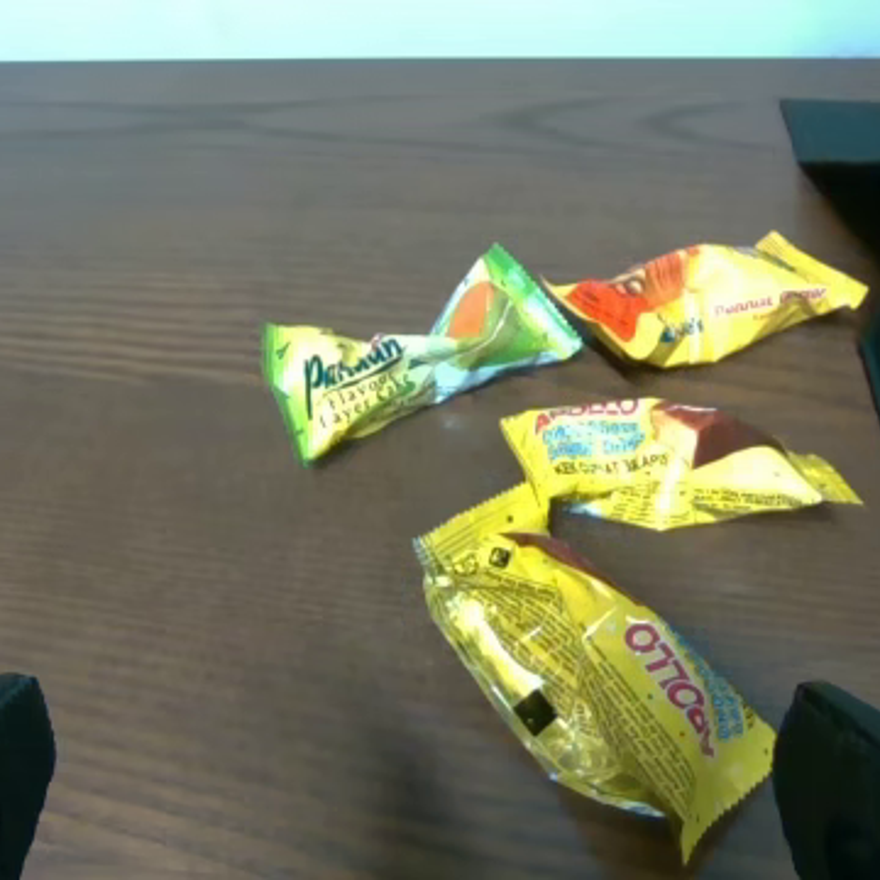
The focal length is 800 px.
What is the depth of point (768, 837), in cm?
20.5
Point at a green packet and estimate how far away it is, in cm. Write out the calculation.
Position in the image: (348, 382)
Edges: (277, 398), (542, 291)
Size in the image = sqrt((542 - 277)**2 + (398 - 291)**2) = 286 px
Physical size ~ 11.3 cm
Depth = focal length * physical size / size in the image = 800 * 11.3 / 286 = 31.6 cm
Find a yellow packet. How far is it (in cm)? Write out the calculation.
Position in the image: (636, 724)
Edges: (439, 529), (722, 812)
Size in the image = sqrt((722 - 439)**2 + (812 - 529)**2) = 400 px
Physical size ~ 10.4 cm
Depth = focal length * physical size / size in the image = 800 * 10.4 / 400 = 20.8 cm
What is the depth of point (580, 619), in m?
0.214
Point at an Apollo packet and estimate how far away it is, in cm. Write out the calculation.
Position in the image: (653, 463)
Edges: (674, 404), (687, 523)
Size in the image = sqrt((687 - 674)**2 + (523 - 404)**2) = 120 px
Physical size ~ 4.1 cm
Depth = focal length * physical size / size in the image = 800 * 4.1 / 120 = 27.3 cm
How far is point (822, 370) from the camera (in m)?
0.322
